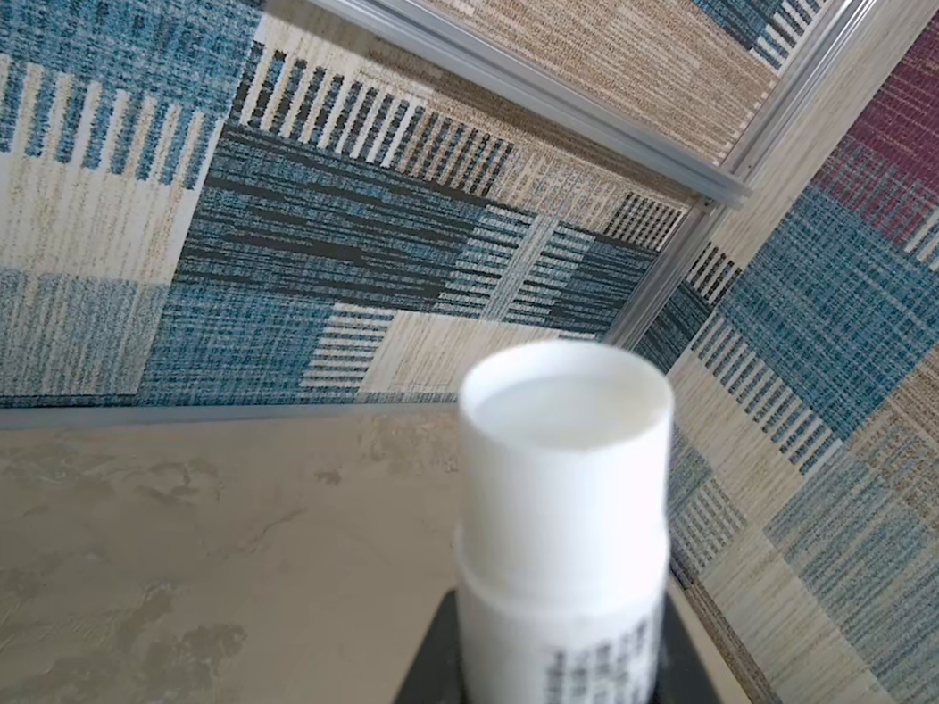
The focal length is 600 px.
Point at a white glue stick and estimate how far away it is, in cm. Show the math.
Location: (572, 604)
Opposite edges: (458, 587), (663, 592)
Span in the image = √((663 − 458)² + (592 − 587)²) = 205 px
True span ≈ 2.3 cm
Depth = focal length × true span ÷ span in the image = 600 × 2.3 ÷ 205 = 6.7 cm
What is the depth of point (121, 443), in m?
0.476
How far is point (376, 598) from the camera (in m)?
0.492
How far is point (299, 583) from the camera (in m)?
0.468
